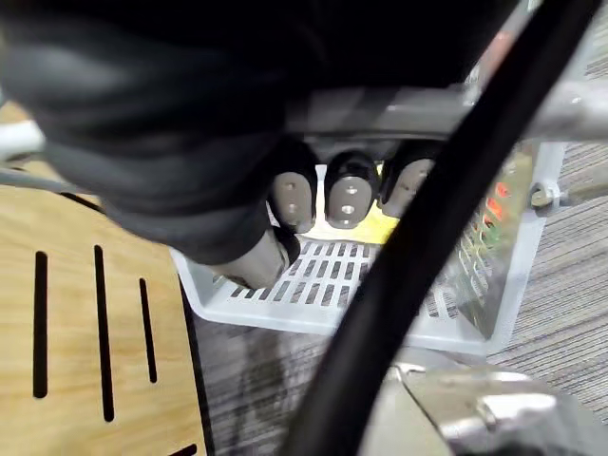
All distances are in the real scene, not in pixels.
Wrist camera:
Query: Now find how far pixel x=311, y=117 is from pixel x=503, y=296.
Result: 24.1 cm
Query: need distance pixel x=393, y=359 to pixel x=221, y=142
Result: 5.2 cm
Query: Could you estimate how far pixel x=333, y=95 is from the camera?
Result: 6.5 cm
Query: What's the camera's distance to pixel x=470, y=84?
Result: 6.1 cm
